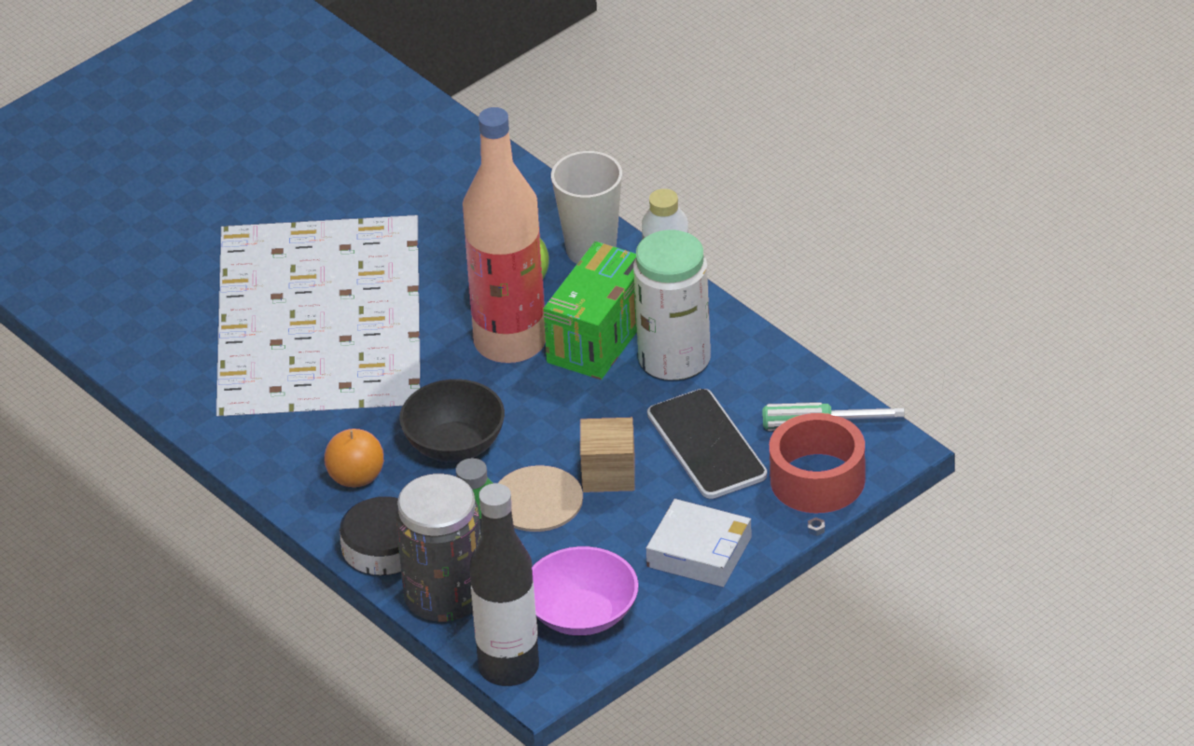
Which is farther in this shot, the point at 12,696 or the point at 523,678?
the point at 12,696

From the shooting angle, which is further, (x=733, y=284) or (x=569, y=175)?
(x=733, y=284)

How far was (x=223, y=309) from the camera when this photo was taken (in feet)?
18.202

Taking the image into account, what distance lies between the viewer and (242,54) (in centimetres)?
586.0

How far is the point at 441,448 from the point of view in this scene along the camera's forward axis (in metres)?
5.317

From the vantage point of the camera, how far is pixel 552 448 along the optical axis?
5.369m

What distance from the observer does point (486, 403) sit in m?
5.386

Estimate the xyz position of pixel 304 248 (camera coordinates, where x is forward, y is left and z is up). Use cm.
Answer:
(561.4, 31.2, 13.3)

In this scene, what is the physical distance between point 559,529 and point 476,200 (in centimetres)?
34.7

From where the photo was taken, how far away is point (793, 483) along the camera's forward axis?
526.5 centimetres

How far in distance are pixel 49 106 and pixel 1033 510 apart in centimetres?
125.5

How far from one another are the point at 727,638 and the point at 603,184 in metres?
0.704

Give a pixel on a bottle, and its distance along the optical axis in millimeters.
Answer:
(503,250), 5362 millimeters

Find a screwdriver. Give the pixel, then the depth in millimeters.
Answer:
(793, 410), 5358 millimeters

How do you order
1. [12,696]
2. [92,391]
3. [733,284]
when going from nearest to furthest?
[92,391] → [12,696] → [733,284]

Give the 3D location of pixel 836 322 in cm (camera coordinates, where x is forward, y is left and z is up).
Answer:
(642.1, -29.2, 6.2)

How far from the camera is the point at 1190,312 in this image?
6.405 metres

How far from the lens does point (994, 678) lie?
5.968m

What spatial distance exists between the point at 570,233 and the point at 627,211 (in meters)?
1.049
